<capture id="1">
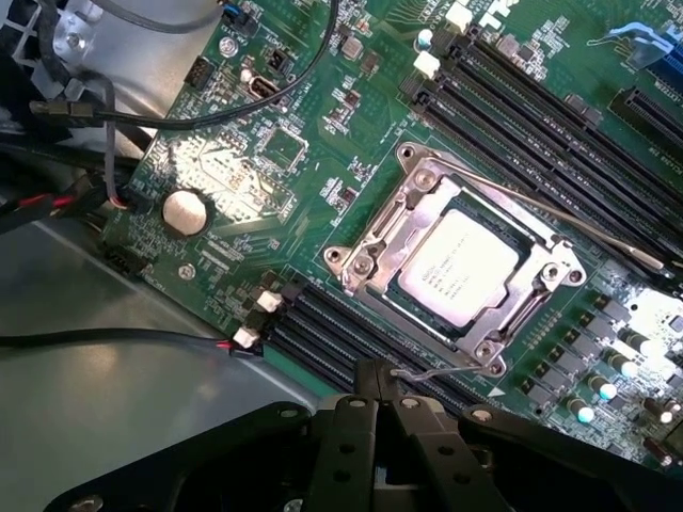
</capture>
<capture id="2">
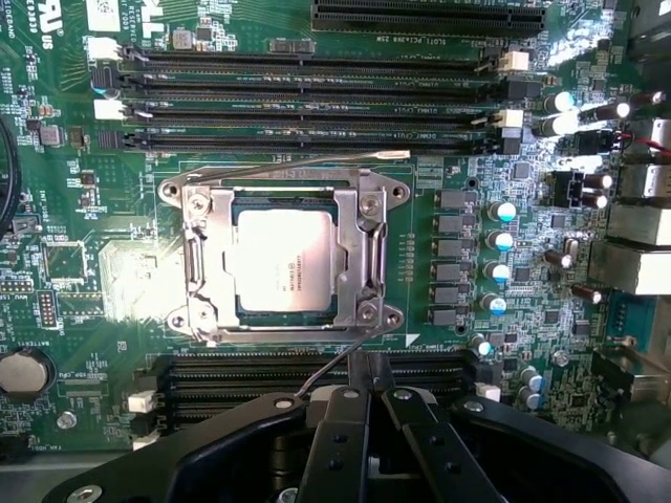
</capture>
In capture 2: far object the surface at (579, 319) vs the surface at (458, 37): The surface at (579, 319)
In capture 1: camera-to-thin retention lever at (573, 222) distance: 18.0 cm
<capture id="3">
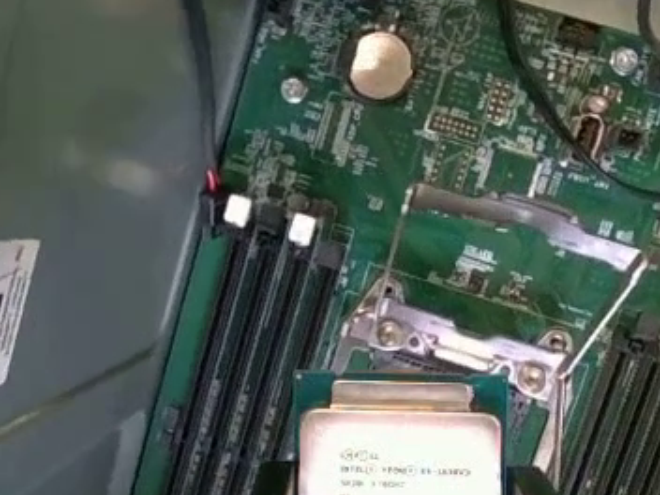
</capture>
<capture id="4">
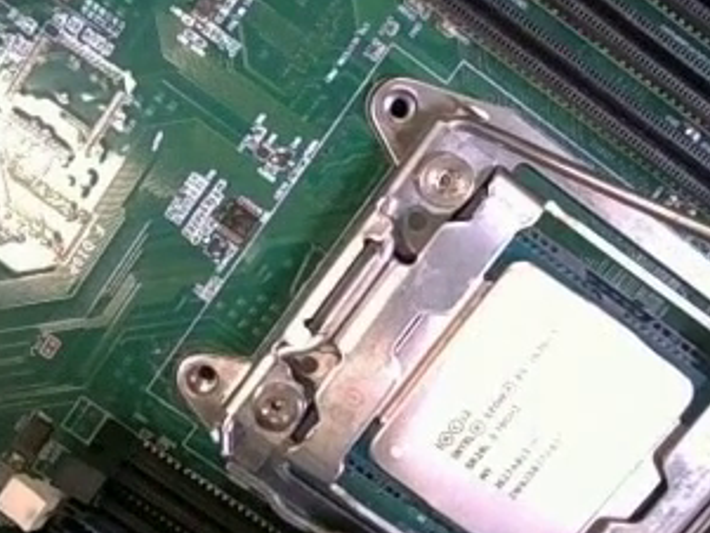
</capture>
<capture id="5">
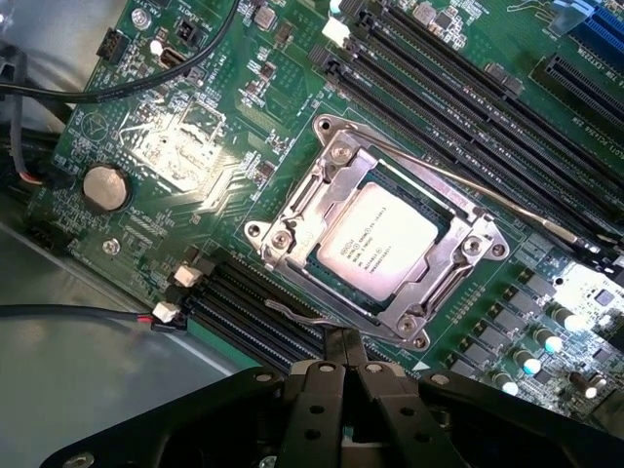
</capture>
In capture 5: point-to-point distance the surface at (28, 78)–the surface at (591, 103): 24.5 cm
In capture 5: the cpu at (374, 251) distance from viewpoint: 16.5 cm
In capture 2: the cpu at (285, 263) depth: 16.7 cm
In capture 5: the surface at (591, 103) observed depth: 14.4 cm
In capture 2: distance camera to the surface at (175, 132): 16.0 cm
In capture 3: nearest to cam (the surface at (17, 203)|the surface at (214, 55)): The surface at (17, 203)
